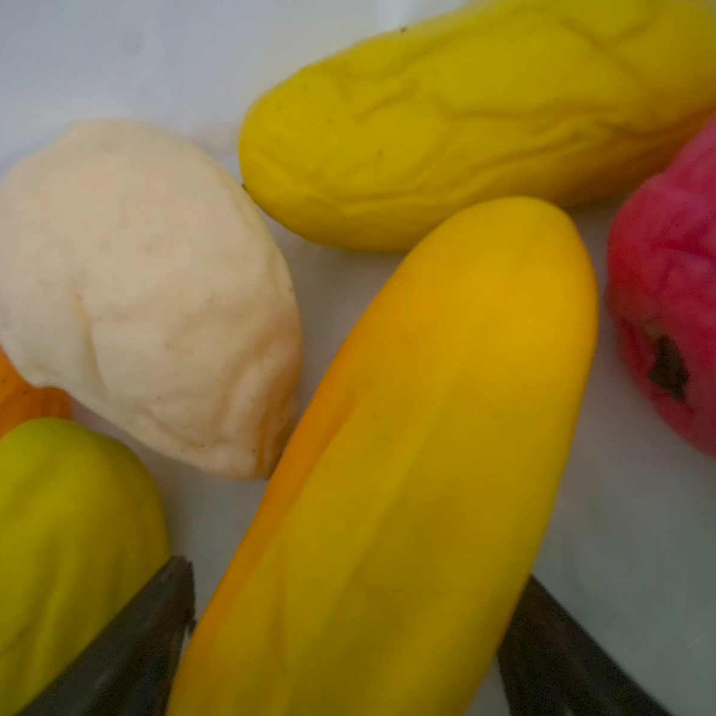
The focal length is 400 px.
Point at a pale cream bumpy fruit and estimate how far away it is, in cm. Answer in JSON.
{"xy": [142, 309], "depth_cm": 7.5}
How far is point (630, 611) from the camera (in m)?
0.091
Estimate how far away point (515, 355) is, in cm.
6.6
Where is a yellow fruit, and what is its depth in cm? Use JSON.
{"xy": [548, 100], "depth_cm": 8.0}
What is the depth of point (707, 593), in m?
0.088
